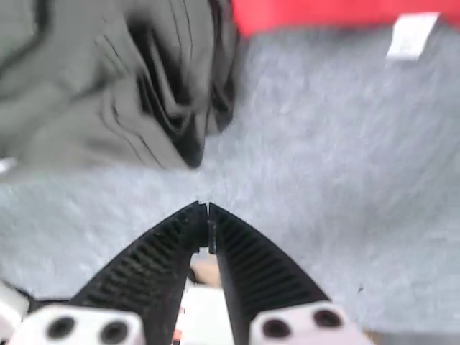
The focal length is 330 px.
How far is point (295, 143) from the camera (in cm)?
19.3
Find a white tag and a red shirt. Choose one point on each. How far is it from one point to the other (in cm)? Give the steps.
White tag: at (411, 37), depth ≈ 13.4 cm
Red shirt: at (323, 14), depth ≈ 12.5 cm
Difference across the image ≈ 3.9 cm
Depth difference = 13.4 - 12.5 = 0.9 cm
Total distance = sqrt(difference across the image^2 + depth difference^2) = sqrt(3.9^2 + 0.9^2) = 4.0 cm
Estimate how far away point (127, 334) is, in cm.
7.2
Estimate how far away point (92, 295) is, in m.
0.08
